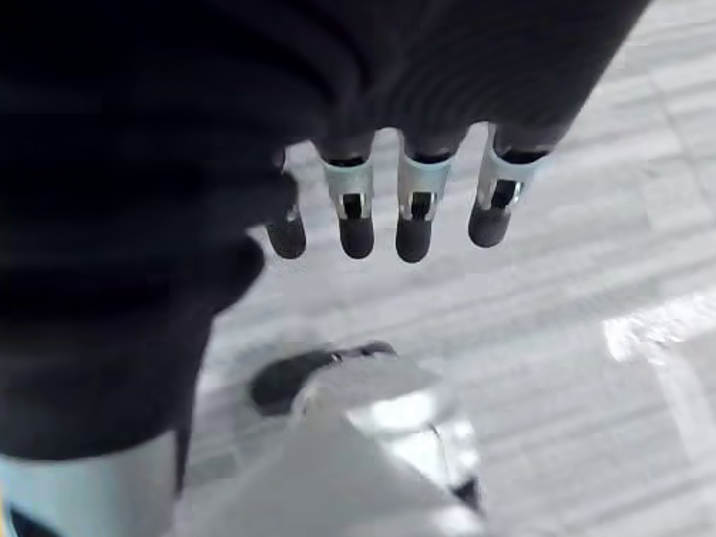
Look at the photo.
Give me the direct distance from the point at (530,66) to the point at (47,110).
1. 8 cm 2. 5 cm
1
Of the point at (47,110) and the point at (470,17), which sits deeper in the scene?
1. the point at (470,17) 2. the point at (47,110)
1
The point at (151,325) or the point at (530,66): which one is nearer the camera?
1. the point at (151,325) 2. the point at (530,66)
1
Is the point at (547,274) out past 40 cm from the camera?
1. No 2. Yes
2
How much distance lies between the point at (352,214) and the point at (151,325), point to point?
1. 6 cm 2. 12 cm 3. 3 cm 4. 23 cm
2
